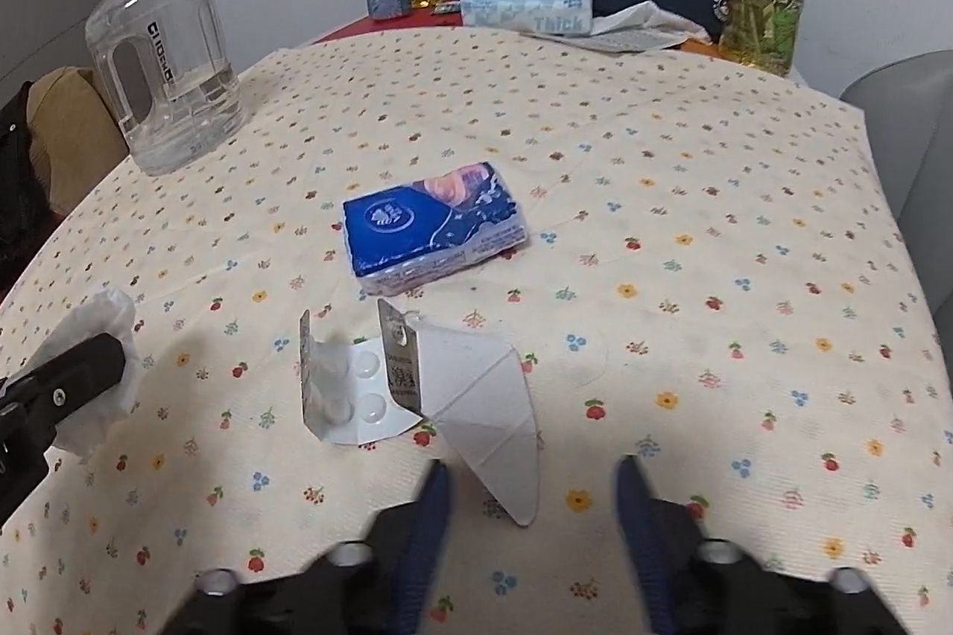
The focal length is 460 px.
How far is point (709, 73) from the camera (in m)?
0.35
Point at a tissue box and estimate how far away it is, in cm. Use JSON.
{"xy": [527, 2], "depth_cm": 37.5}
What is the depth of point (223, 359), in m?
0.16
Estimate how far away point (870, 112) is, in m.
0.37
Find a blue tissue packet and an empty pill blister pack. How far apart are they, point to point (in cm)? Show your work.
Blue tissue packet: at (433, 234), depth: about 17.6 cm
Empty pill blister pack: at (351, 382), depth: about 15.6 cm
Offset in the image plane: about 6.3 cm
Depth offset = 17.6 - 15.6 = 2.0 cm
Total distance = sqrt(offset in the image plane^2 + depth offset^2) = sqrt(6.3^2 + 2.0^2) = 6.6 cm
